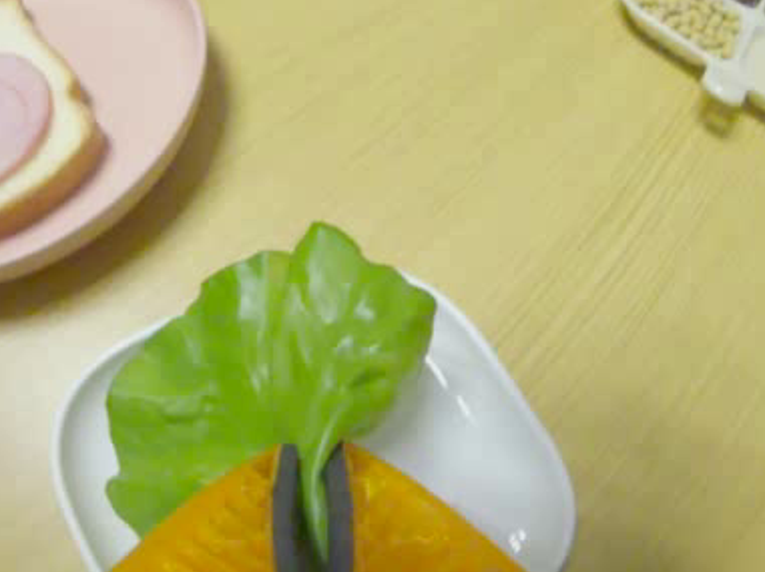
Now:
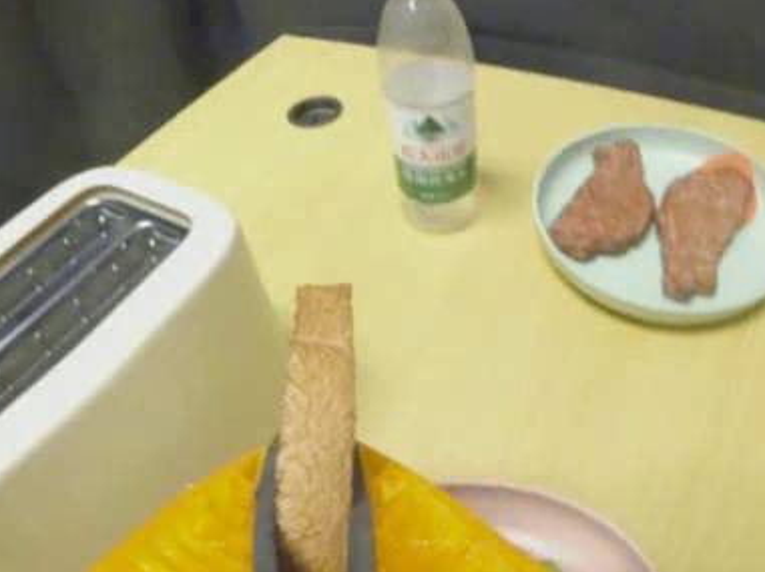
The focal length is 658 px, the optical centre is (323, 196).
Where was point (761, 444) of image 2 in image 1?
[449, 44]
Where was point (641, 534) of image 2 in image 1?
[253, 70]
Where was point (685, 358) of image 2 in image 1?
out of view
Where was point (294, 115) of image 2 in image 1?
out of view
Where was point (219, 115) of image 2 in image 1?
out of view
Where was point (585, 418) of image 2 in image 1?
out of view
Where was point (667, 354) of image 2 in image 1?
out of view
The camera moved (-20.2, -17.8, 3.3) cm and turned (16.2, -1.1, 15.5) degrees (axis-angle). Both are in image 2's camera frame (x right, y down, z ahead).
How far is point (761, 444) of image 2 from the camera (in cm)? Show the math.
Match in image 1: (449, 44)
Lens distortion: too large to triangulate
Depth by eye ~ 29.7 cm
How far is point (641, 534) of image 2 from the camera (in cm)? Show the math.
Match in image 1: (253, 70)
Lens distortion: too large to triangulate
Depth by eye ~ 27.6 cm
